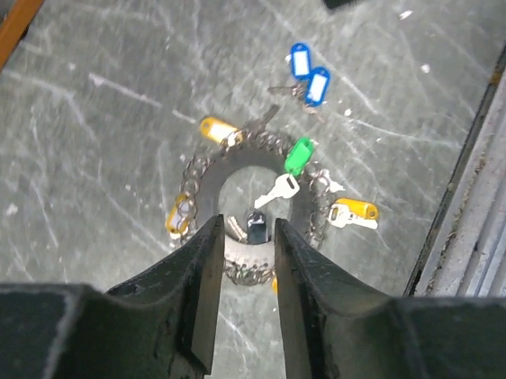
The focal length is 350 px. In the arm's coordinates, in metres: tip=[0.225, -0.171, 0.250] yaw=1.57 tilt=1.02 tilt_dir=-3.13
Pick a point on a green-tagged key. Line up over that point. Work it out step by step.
Green-tagged key: at (300, 155)
Going straight down, the gripper lands at: (260, 231)
Error right in the image ≈ 0.043 m
Error up in the image ≈ 0.083 m
Image right, in the arm's axes = (cos(yaw), sin(yaw)) = (cos(1.57), sin(1.57)) = (0.001, 1.000)
Image up, in the arm's axes = (-sin(yaw), cos(yaw)) = (-1.000, 0.001)
Move = error right * image right + error up * image up = 0.043 * (0.001, 1.000) + 0.083 * (-1.000, 0.001) = (-0.083, 0.043) m
Goal = tip + move = (0.225, -0.171) + (-0.083, 0.043) = (0.142, -0.128) m
Length of the move = sqrt((-0.083)^2 + 0.043^2) = 0.093 m
Lined up before moving (within 0.02 m)? 0.093 >= 0.02, so no
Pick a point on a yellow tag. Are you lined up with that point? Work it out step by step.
Yellow tag: at (215, 129)
Going straight down, the gripper lands at: (260, 231)
Error right in the image ≈ -0.052 m
Error up in the image ≈ 0.115 m
Image right, in the arm's axes = (cos(yaw), sin(yaw)) = (cos(1.57), sin(1.57)) = (0.001, 1.000)
Image up, in the arm's axes = (-sin(yaw), cos(yaw)) = (-1.000, 0.001)
Move = error right * image right + error up * image up = -0.052 * (0.001, 1.000) + 0.115 * (-1.000, 0.001) = (-0.115, -0.052) m
Goal = tip + move = (0.225, -0.171) + (-0.115, -0.052) = (0.110, -0.223) m
Length of the move = sqrt((-0.115)^2 + (-0.052)^2) = 0.126 m
Lined up (within 0.02 m)? 0.126 >= 0.02, so no
